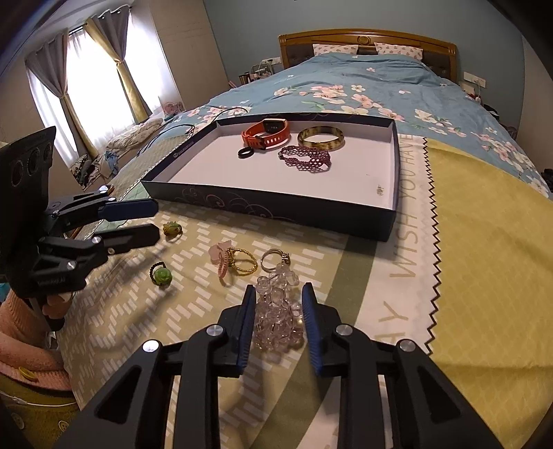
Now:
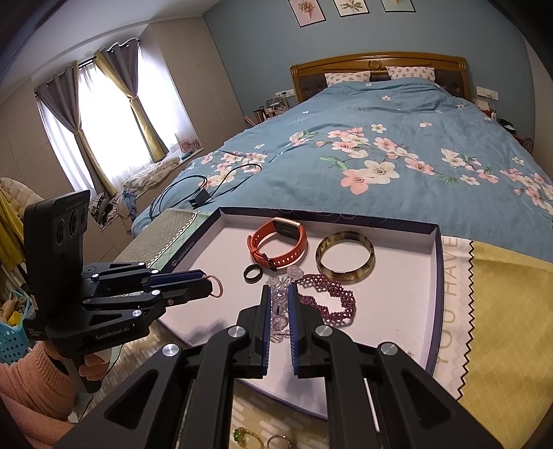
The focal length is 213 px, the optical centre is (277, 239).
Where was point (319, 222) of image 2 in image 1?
[300, 121]
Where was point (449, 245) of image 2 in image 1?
[405, 138]
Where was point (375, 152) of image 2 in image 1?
[352, 102]
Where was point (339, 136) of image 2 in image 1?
[320, 90]
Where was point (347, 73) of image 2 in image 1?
[335, 45]
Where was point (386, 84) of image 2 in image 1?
[372, 58]
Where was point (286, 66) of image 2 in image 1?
[275, 35]
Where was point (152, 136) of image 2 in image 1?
[137, 99]
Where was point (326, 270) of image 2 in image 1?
[306, 143]
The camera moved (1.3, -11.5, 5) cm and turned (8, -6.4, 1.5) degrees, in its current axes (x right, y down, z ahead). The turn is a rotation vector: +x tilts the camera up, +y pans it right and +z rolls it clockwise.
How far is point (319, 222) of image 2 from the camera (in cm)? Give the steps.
In image 1: (300, 121)
Lens distortion: too large to triangulate
Depth by eye ≈ 24.1 cm
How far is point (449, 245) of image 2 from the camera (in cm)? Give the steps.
In image 1: (405, 138)
Lens distortion: too large to triangulate
Depth by eye ≈ 17.1 cm
